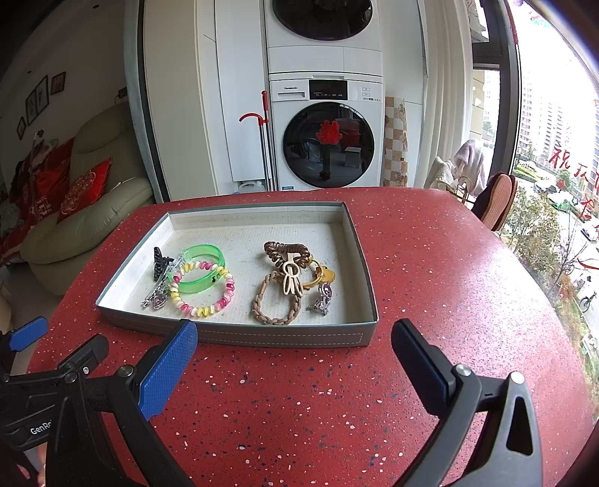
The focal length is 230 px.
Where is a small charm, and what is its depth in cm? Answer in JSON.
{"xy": [325, 291], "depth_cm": 22.0}
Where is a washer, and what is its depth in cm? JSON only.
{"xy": [313, 105], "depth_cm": 98.5}
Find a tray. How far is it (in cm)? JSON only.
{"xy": [240, 230], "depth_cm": 34.1}
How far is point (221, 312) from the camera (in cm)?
22.1
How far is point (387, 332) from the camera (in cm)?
19.4
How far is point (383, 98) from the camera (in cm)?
94.2
